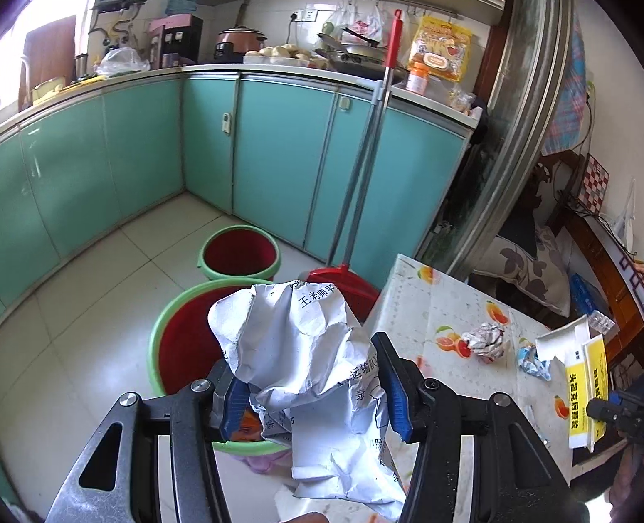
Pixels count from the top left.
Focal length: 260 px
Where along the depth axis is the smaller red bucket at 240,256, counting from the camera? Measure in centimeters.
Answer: Approx. 87.4 cm.
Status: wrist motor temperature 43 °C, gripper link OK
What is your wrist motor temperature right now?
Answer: 43 °C
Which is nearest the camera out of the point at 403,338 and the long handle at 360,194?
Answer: The point at 403,338.
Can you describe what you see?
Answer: My gripper is holding a crumpled silvery-white wrapper over a green-rimmed red bin in a kitchen with teal cabinets, beside a table with a yellow and white box and other crumpled scraps.
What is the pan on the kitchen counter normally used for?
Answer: Cooking food
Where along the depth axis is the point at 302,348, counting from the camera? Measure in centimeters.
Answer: Approx. 7.7 cm.
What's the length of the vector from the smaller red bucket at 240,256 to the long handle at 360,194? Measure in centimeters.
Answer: Approx. 47.0 cm.
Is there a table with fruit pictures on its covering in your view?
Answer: Yes, on the right
